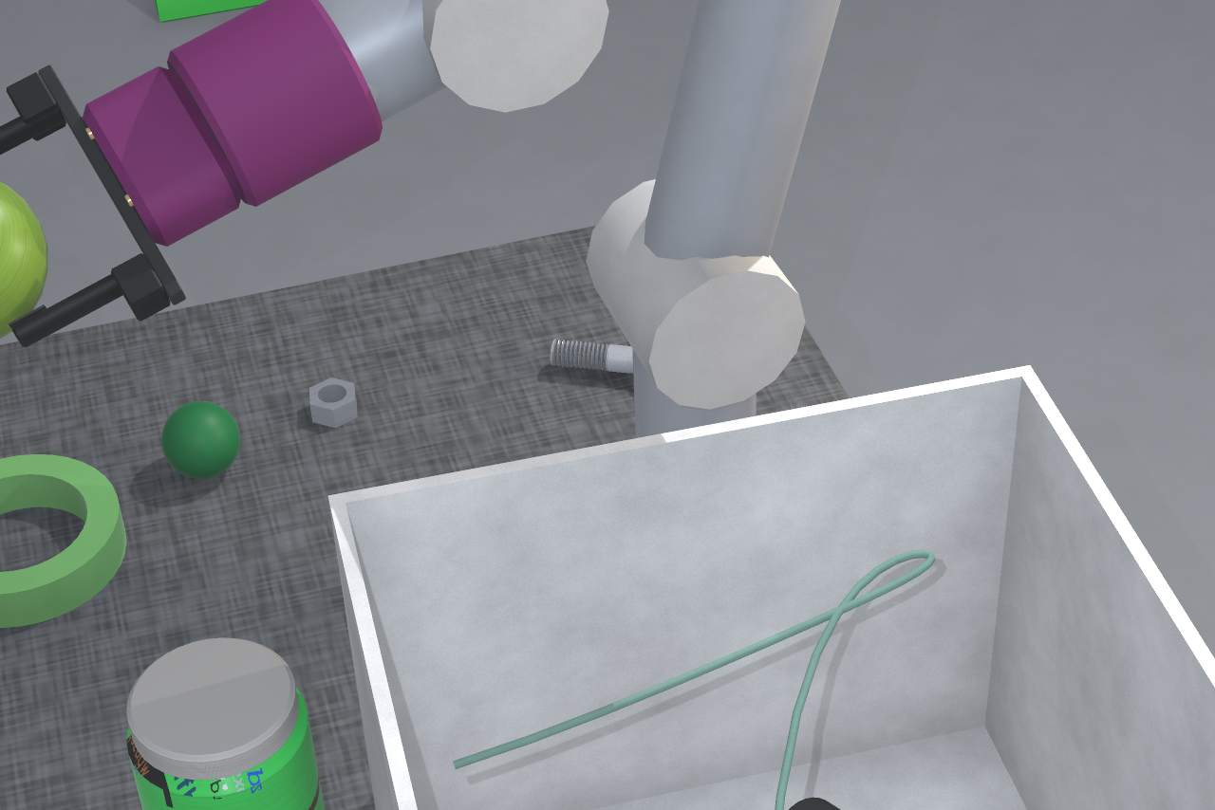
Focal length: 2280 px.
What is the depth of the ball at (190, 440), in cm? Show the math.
Actual size ≈ 4.2 cm
Opposite edges: (161, 440), (239, 440)
Apparent size = 239 - 161 = 78 px
Distance from the camera = focal length × actual size / apparent size = 2280 × 4.2 / 78 = 122.8 cm
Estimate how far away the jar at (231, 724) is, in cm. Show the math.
Actual size ≈ 7.4 cm
Opposite edges: (129, 724), (308, 724)
Apparent size = 308 - 129 = 179 px
Distance from the camera = focal length × actual size / apparent size = 2280 × 7.4 / 179 = 94.3 cm
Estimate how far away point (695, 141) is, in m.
0.993
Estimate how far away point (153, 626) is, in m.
1.172
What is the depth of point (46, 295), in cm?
248.1
